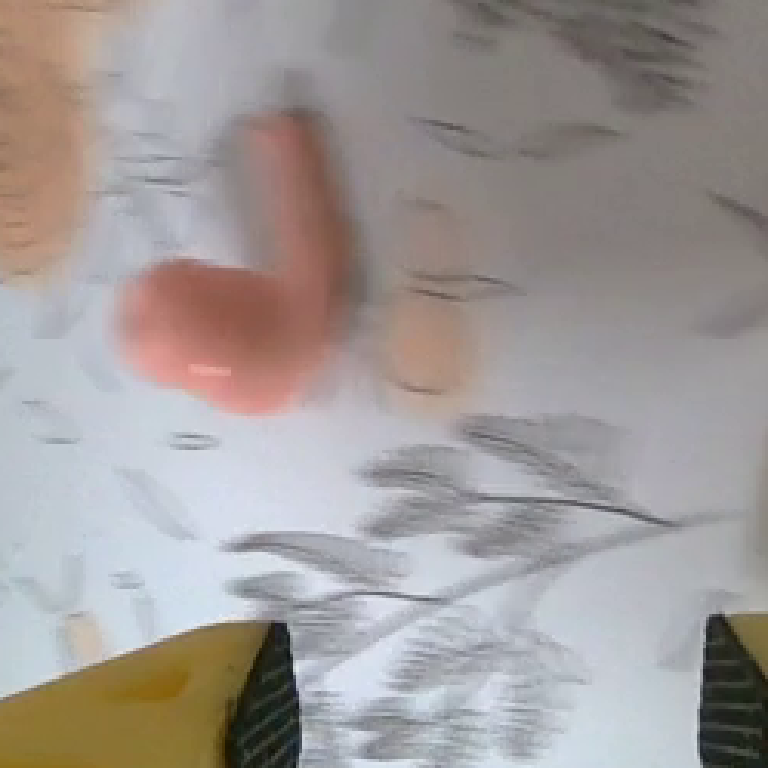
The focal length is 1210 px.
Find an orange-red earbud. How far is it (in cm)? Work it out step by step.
Pixel: (251, 303)
Edges: (183, 389), (338, 177)
Size in the image = √((338 − 183)² + (389 − 177)²) = 263 px
True size ≈ 2.7 cm
Distance = focal length × true size ÷ size in the image = 1210 × 2.7 ÷ 263 = 12.4 cm
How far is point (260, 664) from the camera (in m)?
0.081
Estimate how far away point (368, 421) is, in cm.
12.9
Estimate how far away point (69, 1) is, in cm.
14.8
